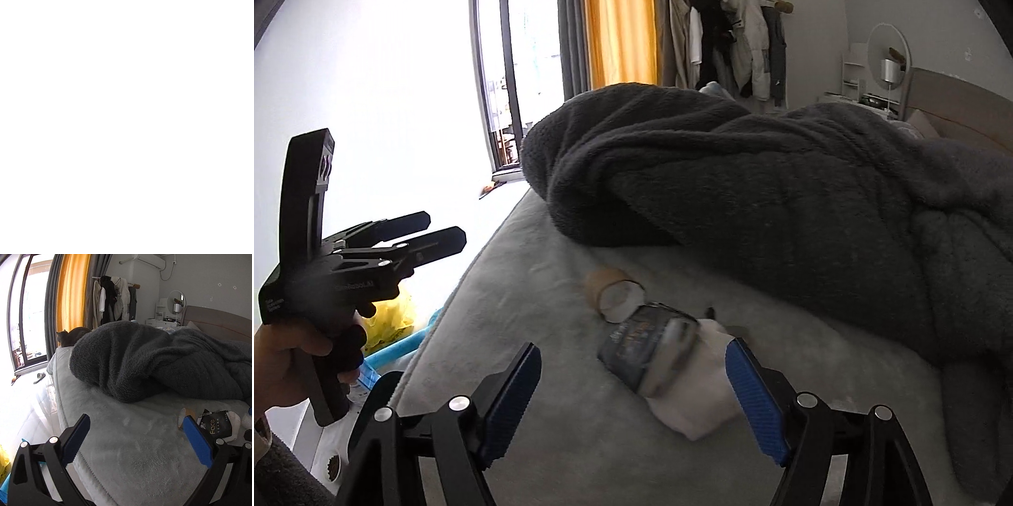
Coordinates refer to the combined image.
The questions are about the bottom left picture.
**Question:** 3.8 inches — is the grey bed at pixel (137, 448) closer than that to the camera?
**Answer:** No

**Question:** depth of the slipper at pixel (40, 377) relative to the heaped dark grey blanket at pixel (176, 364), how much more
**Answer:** I'd say 40.4 inches.

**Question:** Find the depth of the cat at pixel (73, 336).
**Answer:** 33.4 inches, roughly.

